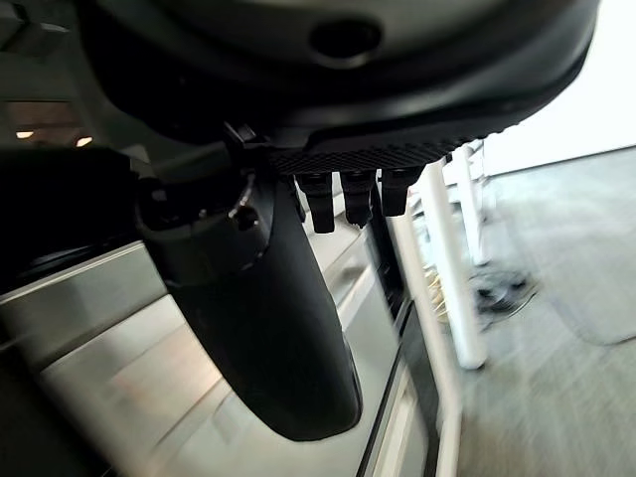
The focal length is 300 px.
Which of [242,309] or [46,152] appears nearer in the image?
[242,309]

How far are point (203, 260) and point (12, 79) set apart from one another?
0.529 feet

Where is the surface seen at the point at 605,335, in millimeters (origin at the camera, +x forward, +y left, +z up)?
(843, -823, -247)

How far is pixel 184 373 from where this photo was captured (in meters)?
0.17

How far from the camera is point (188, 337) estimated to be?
174mm

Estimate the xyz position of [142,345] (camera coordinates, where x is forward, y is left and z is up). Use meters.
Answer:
(0.154, 0.089, -0.050)

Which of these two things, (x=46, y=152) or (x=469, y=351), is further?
(x=469, y=351)

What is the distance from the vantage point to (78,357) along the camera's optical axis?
0.13 meters

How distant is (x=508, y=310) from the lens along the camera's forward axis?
43.55 inches

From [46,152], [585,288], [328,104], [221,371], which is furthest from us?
[585,288]

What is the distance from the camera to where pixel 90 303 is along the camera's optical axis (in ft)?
0.45

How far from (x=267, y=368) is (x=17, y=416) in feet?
0.36

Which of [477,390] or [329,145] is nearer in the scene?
[329,145]

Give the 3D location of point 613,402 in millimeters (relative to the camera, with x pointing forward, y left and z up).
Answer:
(659, -669, -348)

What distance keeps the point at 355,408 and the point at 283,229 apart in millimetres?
63

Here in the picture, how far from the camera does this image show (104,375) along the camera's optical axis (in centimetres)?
13.9

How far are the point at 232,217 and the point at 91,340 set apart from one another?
124 mm

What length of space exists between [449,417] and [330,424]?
62.5 centimetres

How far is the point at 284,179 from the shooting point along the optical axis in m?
0.07

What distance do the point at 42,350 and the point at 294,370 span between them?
0.12m

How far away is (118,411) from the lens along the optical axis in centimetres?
14.0

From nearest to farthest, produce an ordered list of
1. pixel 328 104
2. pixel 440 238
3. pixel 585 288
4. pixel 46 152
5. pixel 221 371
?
pixel 328 104, pixel 221 371, pixel 46 152, pixel 440 238, pixel 585 288

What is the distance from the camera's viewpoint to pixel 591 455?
582mm
